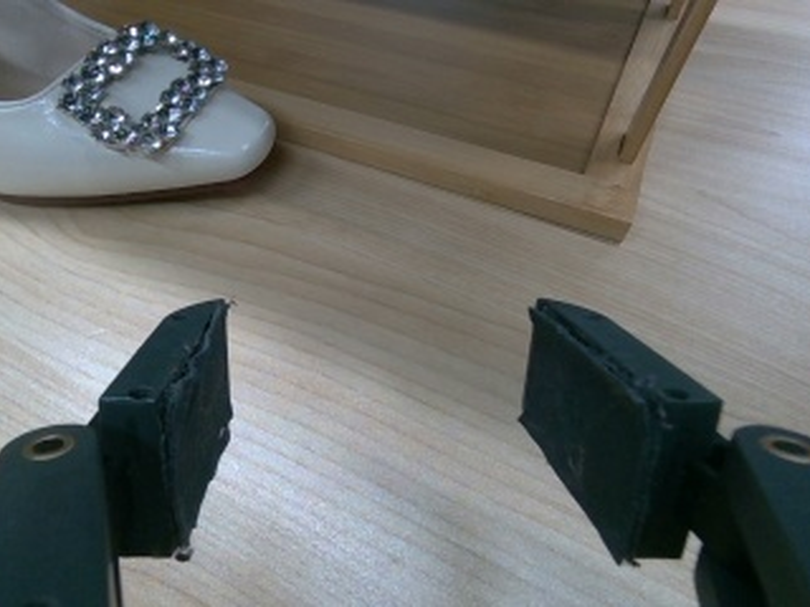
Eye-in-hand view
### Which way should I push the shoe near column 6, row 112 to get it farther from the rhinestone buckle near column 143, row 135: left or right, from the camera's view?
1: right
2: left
2

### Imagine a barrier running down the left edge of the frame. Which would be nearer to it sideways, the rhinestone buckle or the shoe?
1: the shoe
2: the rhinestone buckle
1

